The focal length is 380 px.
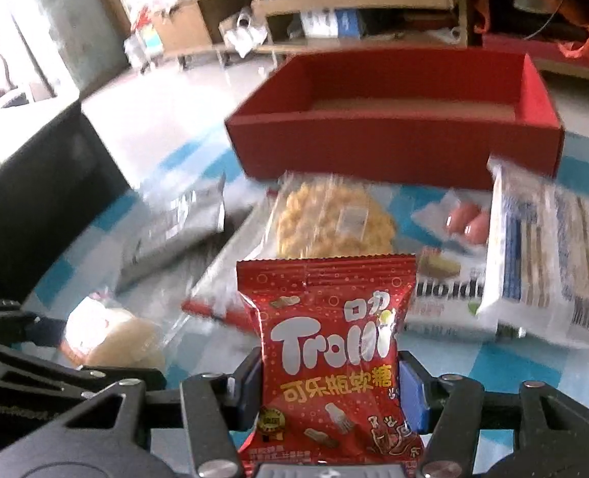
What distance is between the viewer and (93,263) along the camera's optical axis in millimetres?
373

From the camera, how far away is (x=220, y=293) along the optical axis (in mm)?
241

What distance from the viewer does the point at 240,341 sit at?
0.25 meters

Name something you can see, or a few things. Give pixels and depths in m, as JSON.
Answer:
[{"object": "cake", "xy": [117, 333], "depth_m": 0.181}, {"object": "white-and-blue packet", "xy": [546, 261], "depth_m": 0.190}, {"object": "red Trolli gummy packet", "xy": [331, 323], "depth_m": 0.133}, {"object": "red open box", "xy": [377, 144], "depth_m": 0.291}]

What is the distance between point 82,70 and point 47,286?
2.72m

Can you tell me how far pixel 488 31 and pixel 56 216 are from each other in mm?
1009

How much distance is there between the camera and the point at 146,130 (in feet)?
4.58

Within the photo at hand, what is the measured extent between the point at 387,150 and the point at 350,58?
0.590 ft

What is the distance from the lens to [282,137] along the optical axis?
0.32m

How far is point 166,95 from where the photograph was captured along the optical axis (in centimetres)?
163.9

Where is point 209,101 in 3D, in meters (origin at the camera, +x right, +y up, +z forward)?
(-0.330, 0.527, 1.374)

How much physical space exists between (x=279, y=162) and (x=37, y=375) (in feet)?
0.88

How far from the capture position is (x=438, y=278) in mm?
226

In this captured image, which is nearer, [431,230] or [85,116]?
[431,230]

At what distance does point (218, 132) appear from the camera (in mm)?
485

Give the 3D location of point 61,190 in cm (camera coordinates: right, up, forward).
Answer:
(-29.8, 6.7, 41.8)

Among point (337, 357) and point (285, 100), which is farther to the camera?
point (285, 100)

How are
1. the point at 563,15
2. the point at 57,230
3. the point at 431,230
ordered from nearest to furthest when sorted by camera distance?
the point at 431,230 → the point at 57,230 → the point at 563,15
